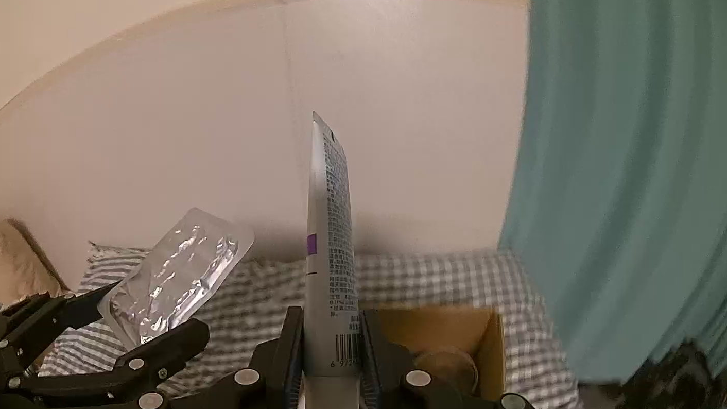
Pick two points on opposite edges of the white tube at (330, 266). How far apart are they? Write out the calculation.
Physical span ≈ 1.7 cm
Opposite edges: (306, 266), (354, 266)
Apparent span = 354 - 306 = 48 px
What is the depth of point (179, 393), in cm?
37.6
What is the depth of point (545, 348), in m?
0.338
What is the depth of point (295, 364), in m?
0.085
